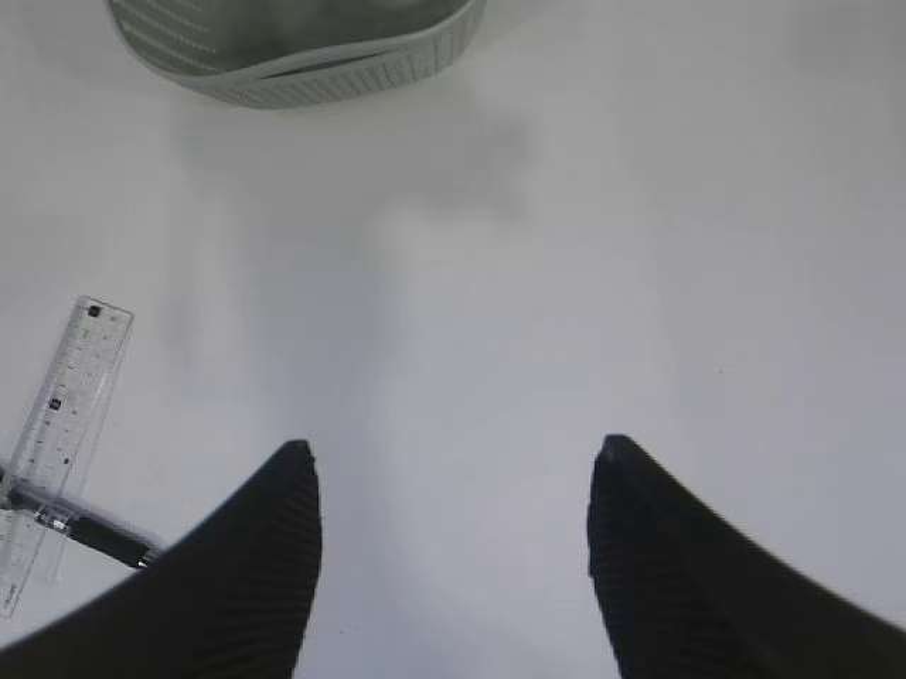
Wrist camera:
Measured along the approach axis, the fingertips are short of the pen by 0.18 m.
The approach-axis offset between the TCP and the basket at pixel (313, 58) is 0.16 m.
The separation between the fingertips and the ruler measures 0.31 m.
The vertical component of the basket's offset from the gripper axis, in the wrist image, is 0.05 m up.
For the TCP to aim directly at the pen, the required in-plane correction is 0.17 m left and 0.17 m down.
